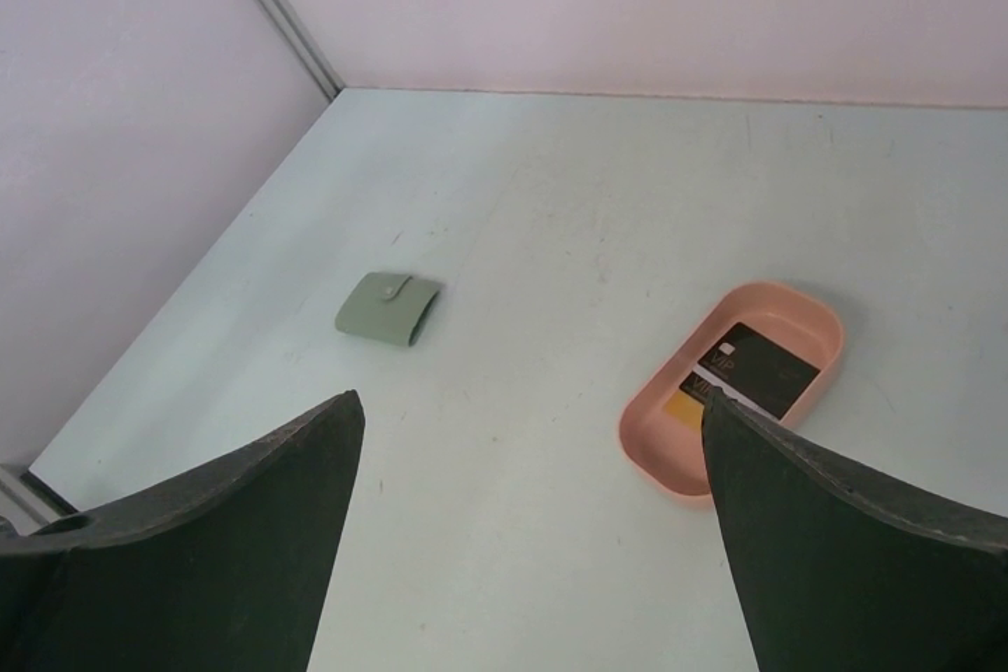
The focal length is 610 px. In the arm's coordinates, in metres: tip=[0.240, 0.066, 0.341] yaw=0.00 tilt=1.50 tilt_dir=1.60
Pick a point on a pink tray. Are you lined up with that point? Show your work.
Pink tray: at (769, 307)
Where the gripper would land if it went straight down: (693, 623)
Error right in the picture ≈ 0.098 m
Error up in the picture ≈ 0.232 m
Picture right, in the arm's axes = (cos(yaw), sin(yaw)) = (cos(0.00), sin(0.00)) = (1.000, 0.000)
Picture up, in the arm's axes = (-sin(yaw), cos(yaw)) = (0.000, 1.000)
Move = error right × picture right + error up × picture up = 0.098 × (1.000, 0.000) + 0.232 × (0.000, 1.000) = (0.098, 0.232) m
New position = tip + move = (0.240, 0.066) + (0.098, 0.232) = (0.338, 0.298) m
Length of the move = √(0.098² + 0.232²) = 0.252 m
Lined up (within 0.02 m)? 0.252 ≥ 0.02, so no
